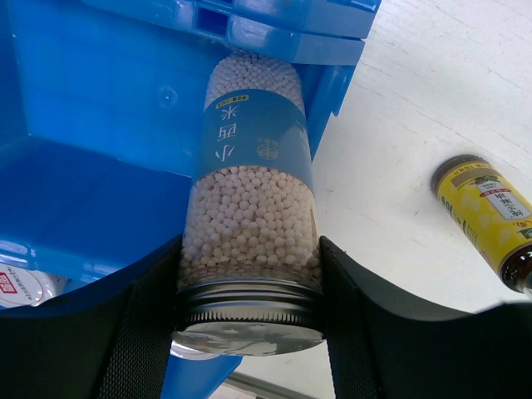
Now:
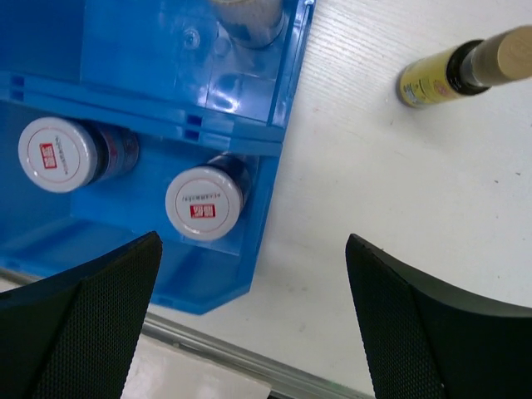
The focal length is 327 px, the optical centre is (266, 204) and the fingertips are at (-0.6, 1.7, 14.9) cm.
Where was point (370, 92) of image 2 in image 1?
[399, 178]
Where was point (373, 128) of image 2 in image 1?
[394, 216]
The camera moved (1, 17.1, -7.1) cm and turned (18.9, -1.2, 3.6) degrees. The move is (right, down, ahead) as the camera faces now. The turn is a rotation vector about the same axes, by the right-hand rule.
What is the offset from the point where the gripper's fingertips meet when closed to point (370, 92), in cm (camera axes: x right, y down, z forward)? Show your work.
Match in image 1: (399, 178)
Lens distortion: small
Without the rotation = (399, 178) rotated by (-18.9, 1.2, -3.6) degrees = (412, 279)
Parallax in y = 279 - 92 = 187 px
Pixels from centre = 279 - 204 = 75 px
Depth = (focal length · move down - pixels from centre · move ahead) / parallax = (327 · 17.1 - 75 · (-7.1)) / 187 = (5591.7 - (-532.5)) / 187 = 6124.2 / 187 = 32.7 cm
Right of the camera = (x - centre x) · depth / focal length = (370 - 266) · 32.7 / 327 = 10.4 cm
Down from the camera = (y - centre y) · depth / focal length = (92 - 204) · 32.7 / 327 = -11.2 cm
From the fingertips = (right, down, depth) - fingertips = (10.4, -11.2, 32.7) - (-0.6, 1.7, 14.9) = (11.0, -12.9, 17.8) cm
Would the fingertips close on that exact spot? no
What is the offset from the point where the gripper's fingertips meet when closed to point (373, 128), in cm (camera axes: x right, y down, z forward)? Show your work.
Match in image 1: (394, 216)
Lens distortion: small
Without the rotation = (394, 216) rotated by (-18.9, 1.2, -3.6) degrees = (415, 321)
Parallax in y = 321 - 128 = 193 px
Pixels from centre = 321 - 204 = 117 px
Depth = (focal length · move down - pixels from centre · move ahead) / parallax = (327 · 17.1 - 117 · (-7.1)) / 193 = (5591.7 - (-830.7)) / 193 = 6422.4 / 193 = 33.3 cm
Right of the camera = (x - centre x) · depth / focal length = (373 - 266) · 33.3 / 327 = 10.9 cm
Down from the camera = (y - centre y) · depth / focal length = (128 - 204) · 33.3 / 327 = -7.7 cm
From the fingertips = (right, down, depth) - fingertips = (10.9, -7.7, 33.3) - (-0.6, 1.7, 14.9) = (11.5, -9.4, 18.4) cm
Would the fingertips close on that exact spot? no
